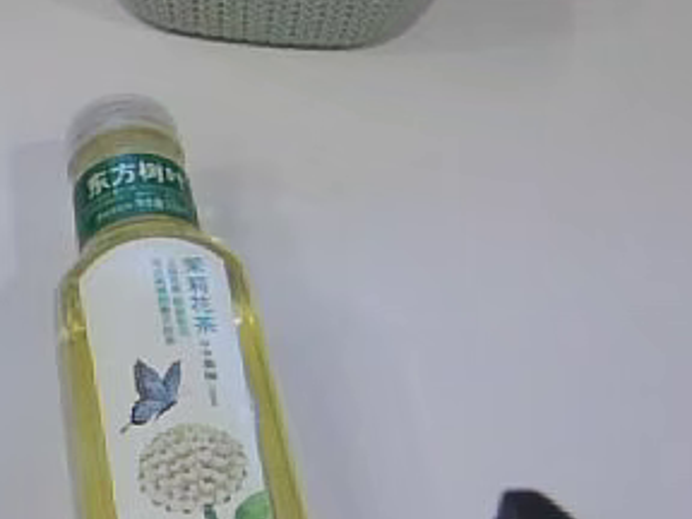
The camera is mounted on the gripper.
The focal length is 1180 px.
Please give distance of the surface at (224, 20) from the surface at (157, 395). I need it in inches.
roughly 8.5 inches
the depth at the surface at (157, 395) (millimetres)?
I'd estimate 308 millimetres.
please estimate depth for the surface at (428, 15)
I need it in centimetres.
51.6 centimetres, roughly.
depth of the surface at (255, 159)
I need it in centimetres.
I'd estimate 45.1 centimetres.
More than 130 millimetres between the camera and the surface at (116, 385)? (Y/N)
Y
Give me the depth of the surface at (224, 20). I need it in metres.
I'd say 0.477 metres.
